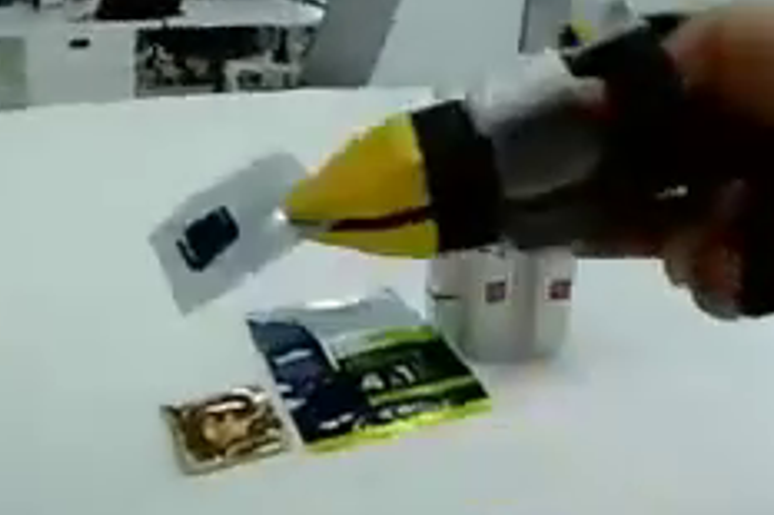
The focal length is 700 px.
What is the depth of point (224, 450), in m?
0.35
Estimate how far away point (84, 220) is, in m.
0.62
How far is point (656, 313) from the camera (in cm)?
53.0
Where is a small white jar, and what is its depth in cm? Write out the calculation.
Position in the image: (503, 300)
Edges: (433, 307), (569, 307)
Apparent span = 569 - 433 = 136 px
Physical span ≈ 8.9 cm
Distance = focal length × physical span / apparent span = 700 × 8.9 / 136 = 45.8 cm
